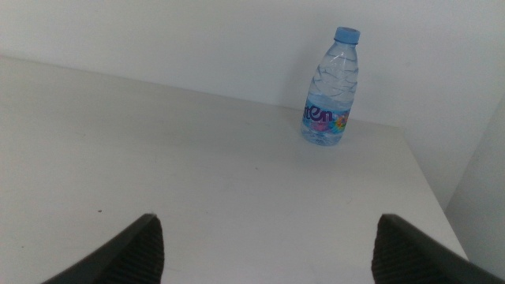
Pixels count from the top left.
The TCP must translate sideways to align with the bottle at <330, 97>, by 102 millimeters to the right.
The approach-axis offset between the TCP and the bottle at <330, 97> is 394 millimeters.
